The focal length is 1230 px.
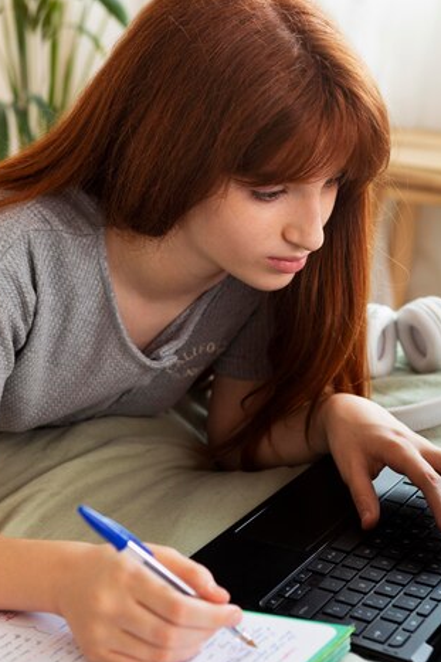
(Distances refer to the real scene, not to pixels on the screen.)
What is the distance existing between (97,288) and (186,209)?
0.43ft

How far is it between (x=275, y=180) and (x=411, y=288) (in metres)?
1.75

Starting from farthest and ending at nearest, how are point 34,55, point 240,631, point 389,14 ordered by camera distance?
point 34,55 > point 389,14 > point 240,631

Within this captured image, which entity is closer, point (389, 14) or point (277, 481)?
point (277, 481)

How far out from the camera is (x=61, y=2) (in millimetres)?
2519

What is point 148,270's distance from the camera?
1.06 metres

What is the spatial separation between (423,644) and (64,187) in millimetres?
483

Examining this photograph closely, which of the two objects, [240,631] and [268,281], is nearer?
[240,631]

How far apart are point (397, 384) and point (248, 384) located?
0.56ft

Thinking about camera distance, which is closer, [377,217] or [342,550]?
[342,550]

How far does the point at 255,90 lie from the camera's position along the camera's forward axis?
2.93 ft

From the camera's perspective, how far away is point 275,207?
0.93 metres

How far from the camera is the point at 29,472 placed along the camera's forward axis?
1054 millimetres

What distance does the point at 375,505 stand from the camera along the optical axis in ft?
3.13

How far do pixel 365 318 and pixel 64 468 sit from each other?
320 mm

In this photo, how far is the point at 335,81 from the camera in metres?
0.91

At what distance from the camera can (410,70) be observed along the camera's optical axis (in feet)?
8.13

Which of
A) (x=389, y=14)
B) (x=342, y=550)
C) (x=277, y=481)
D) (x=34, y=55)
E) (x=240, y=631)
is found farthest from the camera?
(x=34, y=55)

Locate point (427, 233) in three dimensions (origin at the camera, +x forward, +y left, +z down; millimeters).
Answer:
(2560, -432, -204)

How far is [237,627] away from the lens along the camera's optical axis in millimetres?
729

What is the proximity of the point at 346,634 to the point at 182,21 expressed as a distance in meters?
0.48

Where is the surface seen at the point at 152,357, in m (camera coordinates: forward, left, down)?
(1.14, 0.06, 0.02)

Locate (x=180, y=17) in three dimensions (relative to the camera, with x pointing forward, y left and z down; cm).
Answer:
(94, 3, -24)
